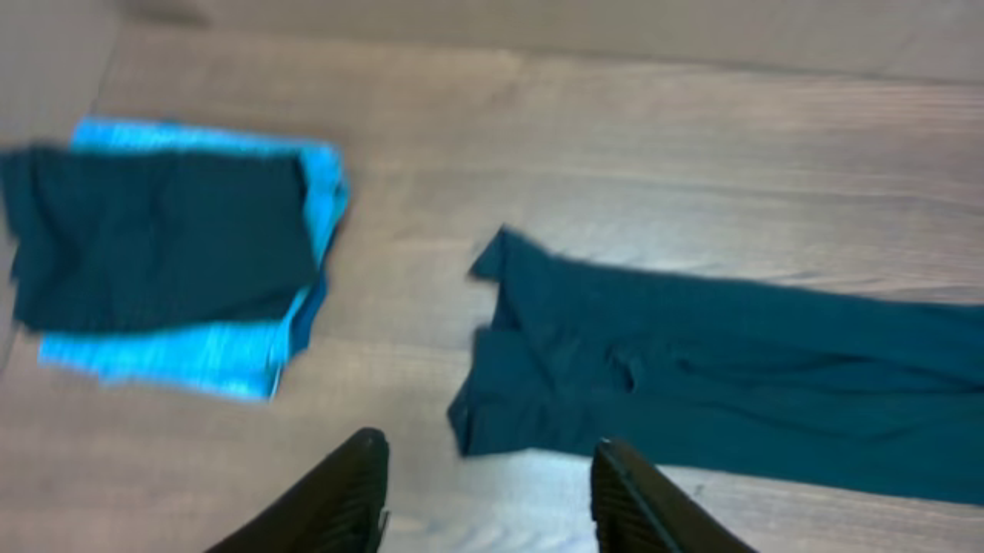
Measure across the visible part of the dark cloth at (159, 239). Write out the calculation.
True span ≈ 15.7 cm
Endpoints: (159, 154), (159, 327)
Apparent span = 327 - 154 = 173 px
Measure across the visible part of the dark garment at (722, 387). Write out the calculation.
True span ≈ 19.0 cm
Endpoints: (715, 468), (733, 282)
Apparent span = √((733 - 715)² + (468 - 282)²) = 187 px
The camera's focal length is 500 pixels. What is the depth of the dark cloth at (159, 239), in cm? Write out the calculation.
Distance = focal length · true span / apparent span = 500 · 15.7 / 173 = 45.4 cm
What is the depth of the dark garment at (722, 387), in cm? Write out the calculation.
Distance = focal length · true span / apparent span = 500 · 19.0 / 187 = 50.8 cm
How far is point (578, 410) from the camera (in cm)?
49.1
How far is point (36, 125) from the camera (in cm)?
56.4
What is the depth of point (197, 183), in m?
0.436
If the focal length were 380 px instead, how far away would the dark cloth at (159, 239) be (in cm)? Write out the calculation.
Distance = focal length · true span / apparent span = 380 · 15.7 / 173 = 34.5 cm
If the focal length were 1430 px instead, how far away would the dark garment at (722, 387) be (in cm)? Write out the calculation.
Distance = focal length · true span / apparent span = 1430 · 19.0 / 187 = 145.3 cm
